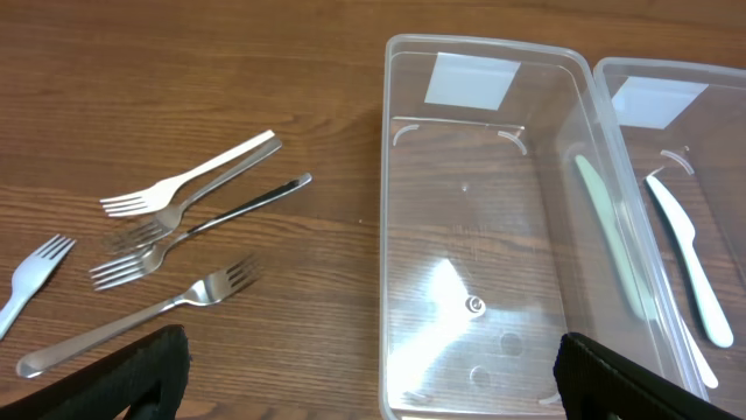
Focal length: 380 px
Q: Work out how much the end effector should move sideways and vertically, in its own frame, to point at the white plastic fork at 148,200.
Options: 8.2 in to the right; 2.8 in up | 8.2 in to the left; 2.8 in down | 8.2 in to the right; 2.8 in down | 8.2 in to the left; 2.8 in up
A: 8.2 in to the left; 2.8 in down
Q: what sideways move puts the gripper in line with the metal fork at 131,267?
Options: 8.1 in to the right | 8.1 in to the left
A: 8.1 in to the left
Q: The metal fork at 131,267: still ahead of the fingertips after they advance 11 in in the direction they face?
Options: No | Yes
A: No
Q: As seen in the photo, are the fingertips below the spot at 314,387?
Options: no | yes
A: no
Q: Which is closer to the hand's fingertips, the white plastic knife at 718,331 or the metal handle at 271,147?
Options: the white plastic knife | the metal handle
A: the metal handle
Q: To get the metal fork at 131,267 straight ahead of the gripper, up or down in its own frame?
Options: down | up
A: down
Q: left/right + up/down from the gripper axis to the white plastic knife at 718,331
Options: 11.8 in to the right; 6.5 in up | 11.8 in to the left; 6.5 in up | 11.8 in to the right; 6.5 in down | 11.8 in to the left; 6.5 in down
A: 11.8 in to the right; 6.5 in down
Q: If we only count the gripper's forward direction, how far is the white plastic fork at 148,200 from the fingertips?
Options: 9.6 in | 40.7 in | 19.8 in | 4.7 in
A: 9.6 in
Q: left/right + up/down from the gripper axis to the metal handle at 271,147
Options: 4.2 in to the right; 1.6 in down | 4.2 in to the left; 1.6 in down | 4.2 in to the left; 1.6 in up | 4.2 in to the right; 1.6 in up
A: 4.2 in to the left; 1.6 in down
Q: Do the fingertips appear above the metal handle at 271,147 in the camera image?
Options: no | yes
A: no
